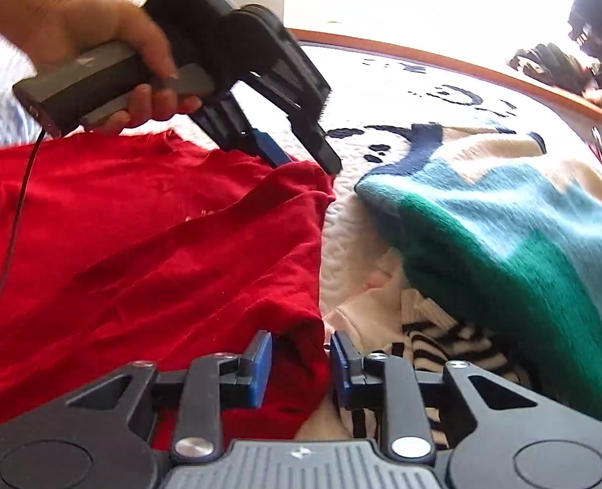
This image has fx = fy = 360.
further back: the point at x=18, y=236 or the point at x=44, y=348	The point at x=18, y=236.
nearer of the point at x=112, y=357 and the point at x=377, y=381	The point at x=377, y=381.
shallower of the point at x=472, y=57 and the point at x=435, y=9	The point at x=472, y=57.
line length the point at x=472, y=57 to the point at x=112, y=357	180.6 centimetres.
depth at the point at x=427, y=364	16.6 centimetres.
Euclidean distance the point at x=427, y=364 to the point at x=44, y=348	21.5 centimetres.
